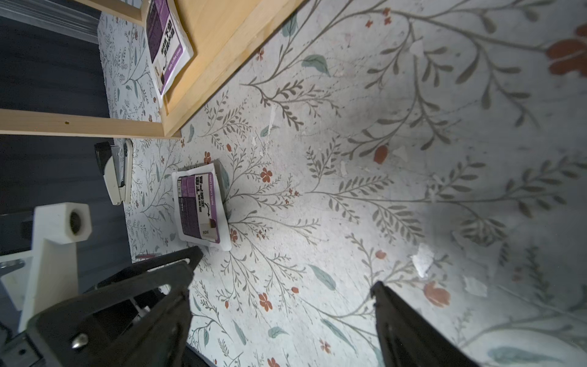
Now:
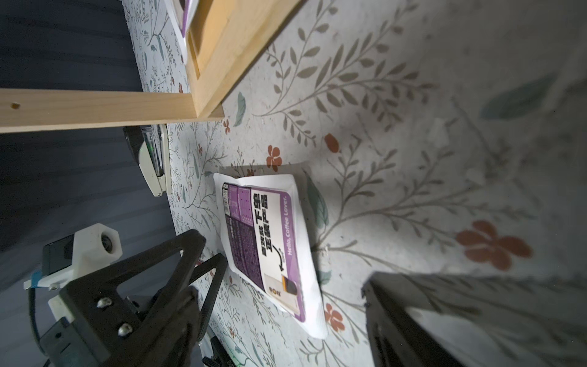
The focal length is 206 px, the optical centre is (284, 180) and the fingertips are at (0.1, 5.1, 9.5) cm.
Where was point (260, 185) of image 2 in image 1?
[199, 172]
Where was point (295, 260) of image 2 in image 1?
[215, 207]
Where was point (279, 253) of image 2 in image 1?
[207, 206]
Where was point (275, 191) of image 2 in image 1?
[206, 173]
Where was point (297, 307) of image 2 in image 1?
[216, 234]
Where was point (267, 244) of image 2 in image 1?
[202, 204]
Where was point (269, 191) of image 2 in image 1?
[203, 173]
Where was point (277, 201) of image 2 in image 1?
[207, 177]
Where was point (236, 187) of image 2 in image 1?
[186, 176]
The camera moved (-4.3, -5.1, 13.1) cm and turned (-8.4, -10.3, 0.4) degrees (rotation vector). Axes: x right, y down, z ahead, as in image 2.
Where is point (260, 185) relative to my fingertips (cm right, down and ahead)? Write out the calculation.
Same point in image 1: (199, 172)
Lens distortion: small
Without the rotation = (199, 172) rotated by (8.4, 10.3, -0.4) degrees = (239, 143)
Disparity in y = 143 - 185 = -42 px
Pixels from centre = 143 - 180 = -37 px
Depth = (focal length * move down - pixels from centre * move ahead) / disparity = (206 * (-5.1) - (-37) * 13.1) / (-42) = (-1050.6 - (-484.7)) / (-42) = -565.9 / (-42) = 13.5 cm
Right of the camera = (x - centre x) * depth / focal length = (260 - 284) * 13.5 / 206 = -1.6 cm
Down from the camera = (y - centre y) * depth / focal length = (185 - 180) * 13.5 / 206 = 0.3 cm
From the fingertips = (right, down, depth) - fingertips = (-1.6, 0.3, 13.5) - (0.1, 5.1, 9.5) = (-1.7, -4.8, 4.0) cm
If I closed now, would that point be between the fingertips? no
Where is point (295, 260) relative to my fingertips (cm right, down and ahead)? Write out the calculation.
Same point in image 1: (215, 207)
Lens distortion: small
Without the rotation = (215, 207) rotated by (8.4, 10.3, -0.4) degrees = (255, 176)
Disparity in y = 176 - 260 = -84 px
Pixels from centre = 176 - 180 = -4 px
Depth = (focal length * move down - pixels from centre * move ahead) / disparity = (206 * (-5.1) - (-4) * 13.1) / (-84) = (-1050.6 - (-52.4)) / (-84) = -998.2 / (-84) = 11.9 cm
Right of the camera: about 0.6 cm
Down from the camera: about 4.3 cm
From the fingertips = (right, down, depth) - fingertips = (0.6, 4.3, 11.9) - (0.1, 5.1, 9.5) = (0.5, -0.8, 2.4) cm
If I closed now, would that point be between the fingertips? no
